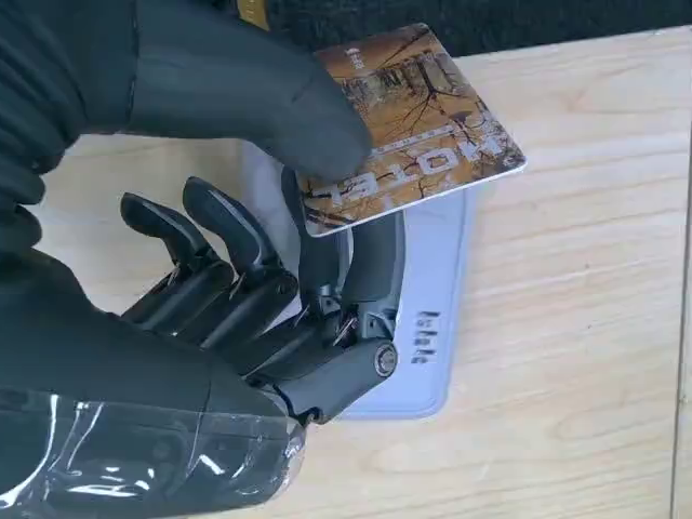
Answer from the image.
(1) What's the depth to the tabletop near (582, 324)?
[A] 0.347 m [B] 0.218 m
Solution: B
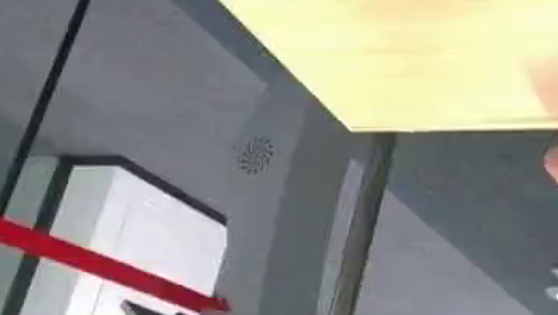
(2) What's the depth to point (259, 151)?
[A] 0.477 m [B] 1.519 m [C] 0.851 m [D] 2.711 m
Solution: B
